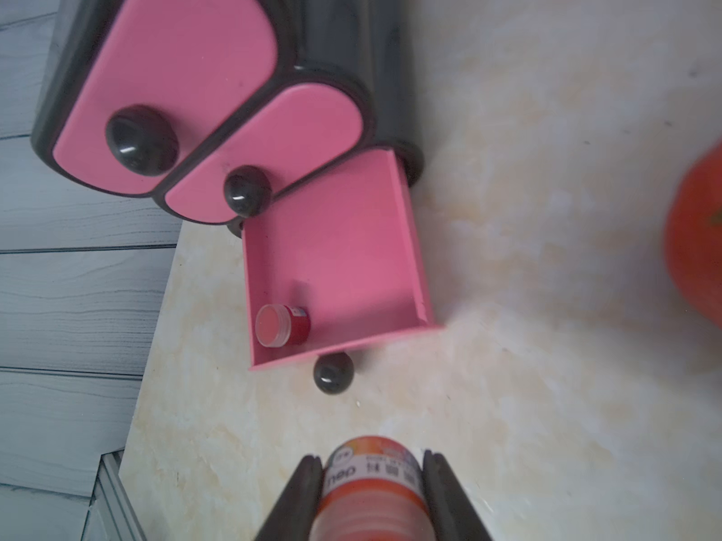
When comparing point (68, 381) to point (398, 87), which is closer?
point (398, 87)

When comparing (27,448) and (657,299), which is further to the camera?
(27,448)

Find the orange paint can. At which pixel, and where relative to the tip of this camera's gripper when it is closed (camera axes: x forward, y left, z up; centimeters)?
(371, 497), offset (-2.1, 0.2, 0.4)

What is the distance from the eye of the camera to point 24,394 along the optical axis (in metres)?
0.451

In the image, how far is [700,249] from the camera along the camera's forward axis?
0.321ft

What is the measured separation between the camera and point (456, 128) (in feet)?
0.730

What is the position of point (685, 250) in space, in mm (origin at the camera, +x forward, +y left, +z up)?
(105, -117, 7)

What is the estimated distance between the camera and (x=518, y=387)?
167mm

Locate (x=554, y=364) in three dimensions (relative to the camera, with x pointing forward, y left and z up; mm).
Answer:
(158, -106, -48)

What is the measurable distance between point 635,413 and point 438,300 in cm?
11.3

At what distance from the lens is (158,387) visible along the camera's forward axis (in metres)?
0.467

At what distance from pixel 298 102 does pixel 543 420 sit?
199 millimetres

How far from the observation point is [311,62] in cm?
14.1

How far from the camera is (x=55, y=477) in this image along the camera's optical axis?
0.487m

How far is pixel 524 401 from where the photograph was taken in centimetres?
16.4

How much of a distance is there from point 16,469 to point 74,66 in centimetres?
61.8

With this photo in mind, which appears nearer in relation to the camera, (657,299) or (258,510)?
(657,299)

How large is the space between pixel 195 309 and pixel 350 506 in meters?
0.434
